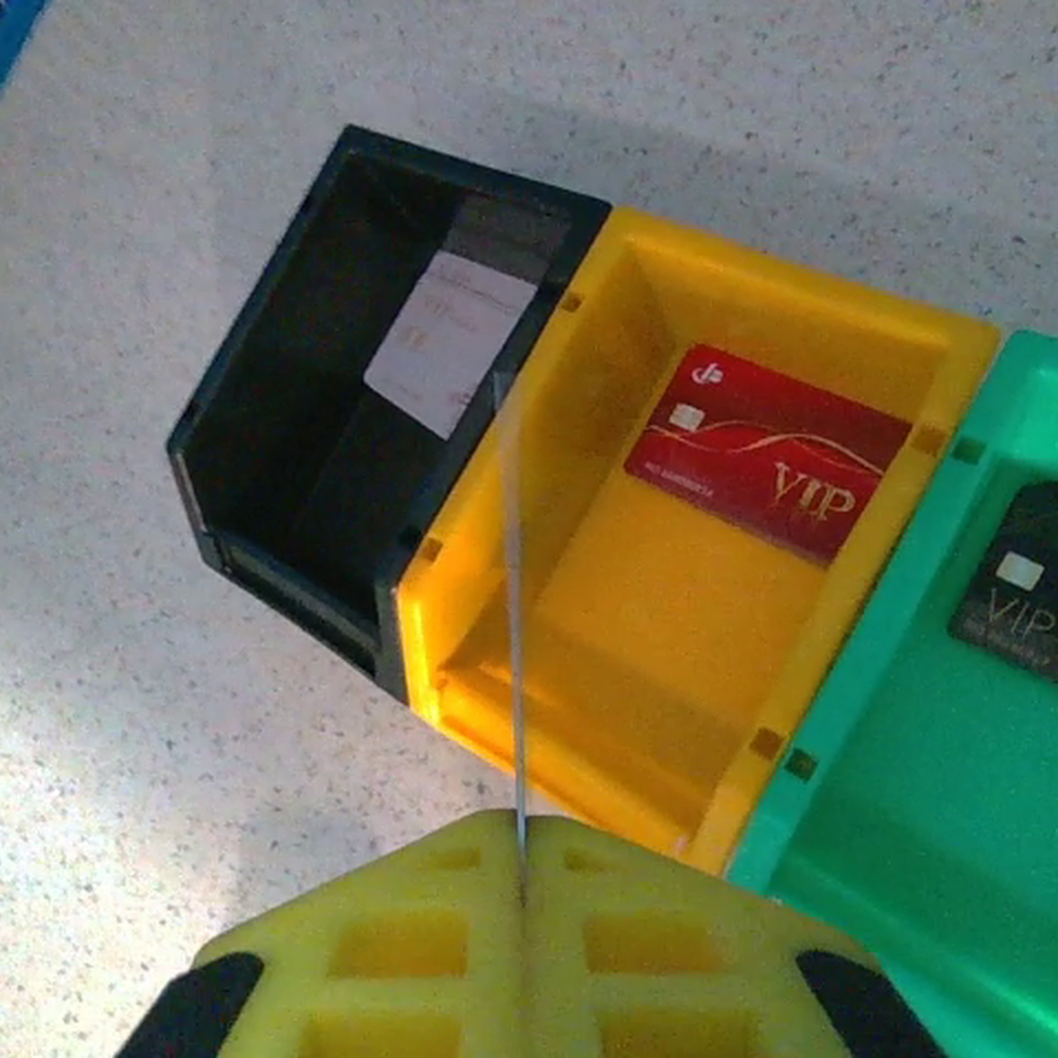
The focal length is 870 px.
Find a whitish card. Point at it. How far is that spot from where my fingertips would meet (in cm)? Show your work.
Where the fingertips would meet: at (527, 858), depth ~ 9.3 cm
Whitish card: at (450, 342), depth ~ 36.6 cm
Ahead = object depth - fingertip depth = 36.6 - 9.3 = 27.3 cm
Right of the fingertips ~ -2.8 cm
Down from the fingertips ~ -11.7 cm
Straight-line distance = sqrt(ahead**2 + right**2 + down**2) = sqrt(27.3**2 + (-2.8)**2 + (-11.7)**2) = 29.8 cm
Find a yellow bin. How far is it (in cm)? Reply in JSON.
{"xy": [556, 684], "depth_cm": 32.0}
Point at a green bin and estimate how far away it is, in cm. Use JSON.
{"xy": [909, 860], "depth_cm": 26.4}
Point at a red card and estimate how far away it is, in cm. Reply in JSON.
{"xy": [765, 452], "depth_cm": 30.2}
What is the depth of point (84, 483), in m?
0.448
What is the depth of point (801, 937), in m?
0.064
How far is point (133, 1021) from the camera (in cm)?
36.2
